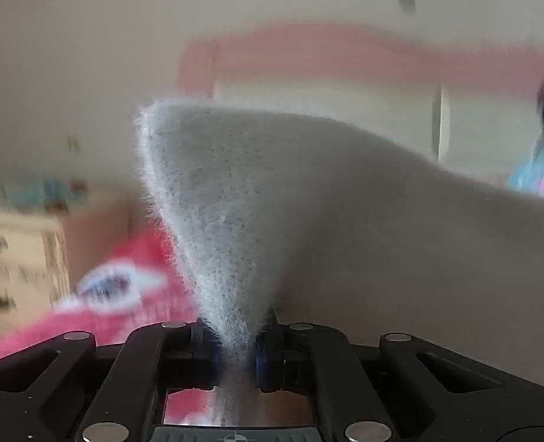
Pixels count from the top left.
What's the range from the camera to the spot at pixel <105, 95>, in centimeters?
Around 133.9 centimeters

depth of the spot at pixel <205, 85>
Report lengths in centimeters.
Around 121.4 centimeters

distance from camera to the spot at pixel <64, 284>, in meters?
Around 1.060 meters

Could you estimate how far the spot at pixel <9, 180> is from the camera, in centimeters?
Around 146.3 centimeters

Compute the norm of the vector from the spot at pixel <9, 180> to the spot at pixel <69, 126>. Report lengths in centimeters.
Around 34.7 centimeters

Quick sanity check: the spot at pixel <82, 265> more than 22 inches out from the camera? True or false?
True

